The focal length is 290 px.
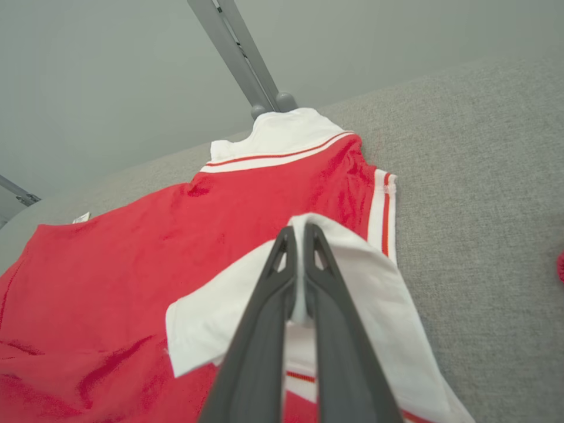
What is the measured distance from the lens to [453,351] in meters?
0.14

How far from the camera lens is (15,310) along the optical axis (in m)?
0.31

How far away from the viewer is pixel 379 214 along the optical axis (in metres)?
0.19

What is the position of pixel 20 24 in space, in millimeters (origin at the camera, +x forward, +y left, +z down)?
(582, 539, -387)

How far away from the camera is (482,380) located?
0.409ft

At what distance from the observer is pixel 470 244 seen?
161mm

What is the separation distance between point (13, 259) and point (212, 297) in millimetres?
419

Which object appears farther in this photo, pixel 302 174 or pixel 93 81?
pixel 93 81

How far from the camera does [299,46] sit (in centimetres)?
55.9

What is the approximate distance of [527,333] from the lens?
127mm

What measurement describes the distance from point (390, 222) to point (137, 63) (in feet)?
2.17

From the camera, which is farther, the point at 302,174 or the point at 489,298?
the point at 302,174

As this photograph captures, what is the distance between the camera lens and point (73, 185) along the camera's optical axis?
1.00 m

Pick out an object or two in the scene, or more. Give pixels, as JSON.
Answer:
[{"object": "sleeve", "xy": [349, 277]}]

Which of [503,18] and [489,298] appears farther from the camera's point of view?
[503,18]

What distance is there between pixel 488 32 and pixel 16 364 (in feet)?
2.50

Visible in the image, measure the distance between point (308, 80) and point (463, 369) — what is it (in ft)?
1.97

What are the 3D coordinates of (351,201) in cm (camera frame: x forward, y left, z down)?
(20.6, -5.0, -0.7)
